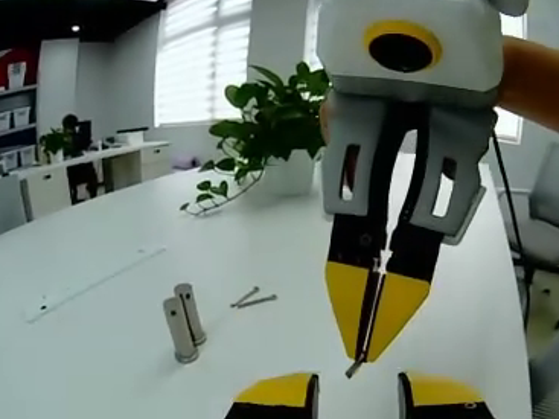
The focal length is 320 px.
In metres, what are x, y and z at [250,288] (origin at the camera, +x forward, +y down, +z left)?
(0.421, 0.104, 0.041)

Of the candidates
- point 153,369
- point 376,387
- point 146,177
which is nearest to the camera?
point 376,387

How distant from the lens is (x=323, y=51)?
0.12 meters

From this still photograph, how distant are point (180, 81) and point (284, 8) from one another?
163.4cm

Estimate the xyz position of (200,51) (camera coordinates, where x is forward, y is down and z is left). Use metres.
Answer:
(3.302, -1.787, 0.986)

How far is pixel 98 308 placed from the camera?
376 mm

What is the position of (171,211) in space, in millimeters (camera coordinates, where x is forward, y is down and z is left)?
(780, 0, 274)

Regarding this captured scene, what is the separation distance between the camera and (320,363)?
0.28m

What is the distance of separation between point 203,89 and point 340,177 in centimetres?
360.3

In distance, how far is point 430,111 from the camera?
13.0 centimetres

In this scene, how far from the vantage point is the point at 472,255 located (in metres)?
0.47

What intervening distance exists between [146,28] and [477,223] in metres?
4.76

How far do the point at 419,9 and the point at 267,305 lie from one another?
354 millimetres

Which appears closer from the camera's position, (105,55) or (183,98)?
(183,98)

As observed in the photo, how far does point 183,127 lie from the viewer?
3.60 metres

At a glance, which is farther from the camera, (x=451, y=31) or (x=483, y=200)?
(x=483, y=200)

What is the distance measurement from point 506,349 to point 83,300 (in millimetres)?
543

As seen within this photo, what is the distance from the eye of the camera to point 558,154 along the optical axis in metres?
1.26

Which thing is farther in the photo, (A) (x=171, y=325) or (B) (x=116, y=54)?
(B) (x=116, y=54)

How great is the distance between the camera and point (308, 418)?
0.245 feet

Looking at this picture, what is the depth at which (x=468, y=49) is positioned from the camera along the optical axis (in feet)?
0.28

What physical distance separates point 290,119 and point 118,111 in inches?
187.19

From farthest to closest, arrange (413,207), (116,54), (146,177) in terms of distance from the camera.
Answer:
(116,54), (146,177), (413,207)
